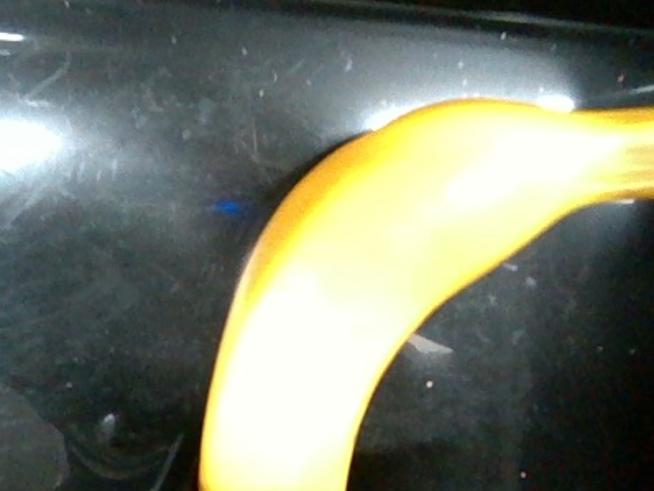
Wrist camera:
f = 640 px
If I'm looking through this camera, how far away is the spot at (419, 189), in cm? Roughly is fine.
12 cm
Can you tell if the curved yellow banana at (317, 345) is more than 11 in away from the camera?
No
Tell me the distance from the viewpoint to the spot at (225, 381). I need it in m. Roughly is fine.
0.13 m
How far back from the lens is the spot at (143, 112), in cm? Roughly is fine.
15 cm
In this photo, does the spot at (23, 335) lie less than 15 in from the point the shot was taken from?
Yes
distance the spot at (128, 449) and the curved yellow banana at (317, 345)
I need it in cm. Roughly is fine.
6 cm
